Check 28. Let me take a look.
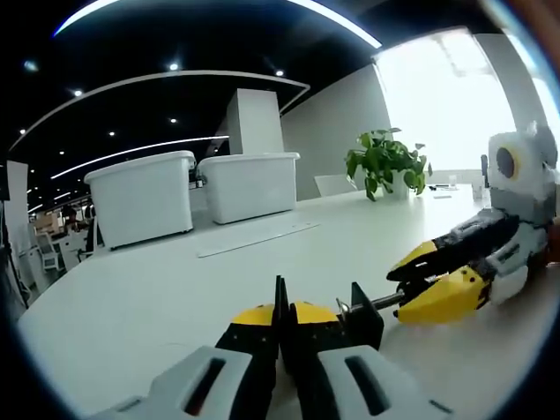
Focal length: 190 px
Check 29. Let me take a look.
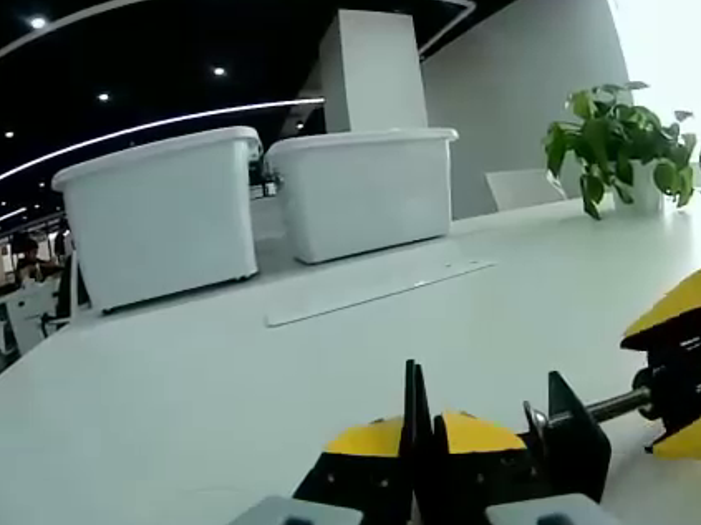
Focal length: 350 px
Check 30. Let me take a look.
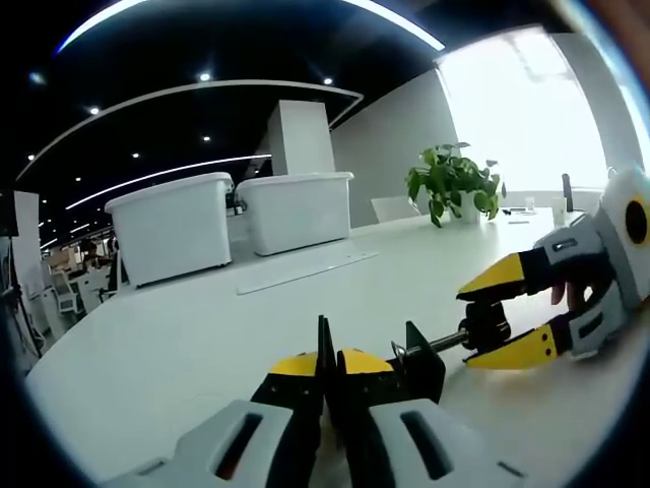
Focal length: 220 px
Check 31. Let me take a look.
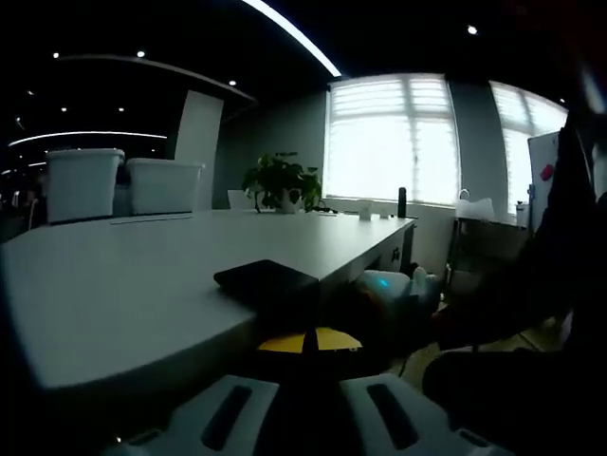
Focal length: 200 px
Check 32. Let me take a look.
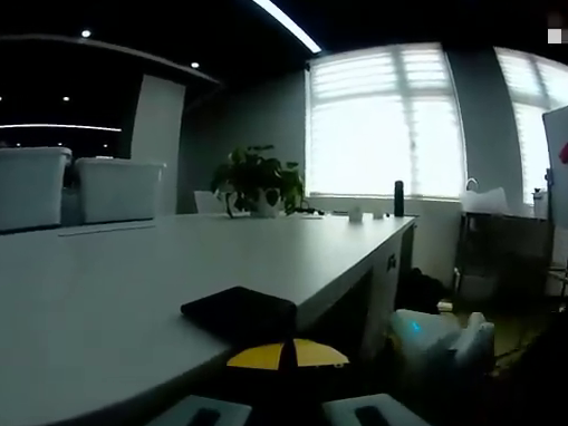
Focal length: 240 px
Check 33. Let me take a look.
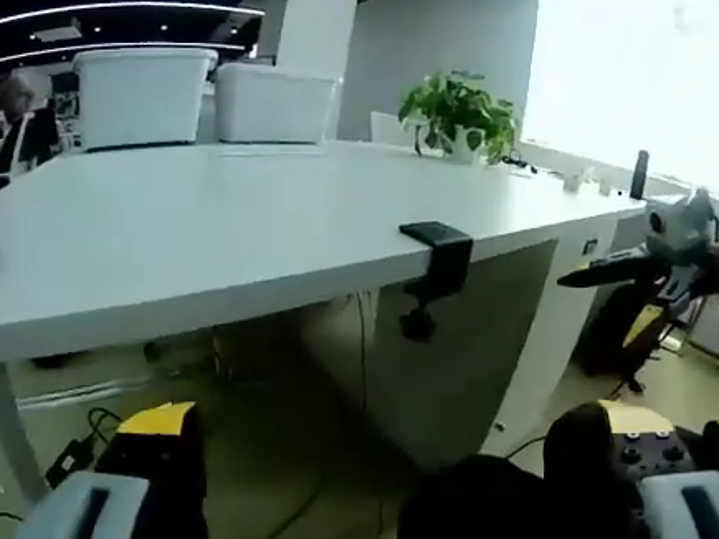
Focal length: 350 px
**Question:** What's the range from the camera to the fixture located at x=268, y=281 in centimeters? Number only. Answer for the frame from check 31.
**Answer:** 11.6

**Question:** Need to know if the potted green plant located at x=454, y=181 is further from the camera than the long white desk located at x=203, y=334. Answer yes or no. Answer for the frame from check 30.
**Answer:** Yes.

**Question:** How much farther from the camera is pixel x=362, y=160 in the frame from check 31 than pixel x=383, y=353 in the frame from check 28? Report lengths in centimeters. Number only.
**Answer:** 223.7

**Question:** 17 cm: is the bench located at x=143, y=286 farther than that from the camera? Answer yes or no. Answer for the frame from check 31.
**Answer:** No.

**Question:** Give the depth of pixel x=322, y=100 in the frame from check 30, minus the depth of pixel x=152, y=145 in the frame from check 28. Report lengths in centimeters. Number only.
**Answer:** -85.0

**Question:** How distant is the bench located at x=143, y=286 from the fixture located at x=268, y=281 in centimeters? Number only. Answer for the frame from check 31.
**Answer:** 8.8

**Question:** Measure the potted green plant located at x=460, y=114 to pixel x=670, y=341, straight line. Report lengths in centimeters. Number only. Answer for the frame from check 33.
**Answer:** 179.8

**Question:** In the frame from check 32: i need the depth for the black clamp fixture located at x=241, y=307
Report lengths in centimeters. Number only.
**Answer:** 12.5

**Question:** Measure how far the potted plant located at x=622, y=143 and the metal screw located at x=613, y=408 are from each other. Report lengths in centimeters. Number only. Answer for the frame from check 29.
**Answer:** 71.3

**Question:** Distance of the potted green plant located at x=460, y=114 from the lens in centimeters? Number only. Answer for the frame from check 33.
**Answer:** 101.3

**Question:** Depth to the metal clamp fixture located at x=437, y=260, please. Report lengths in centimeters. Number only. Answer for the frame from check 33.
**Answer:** 28.6

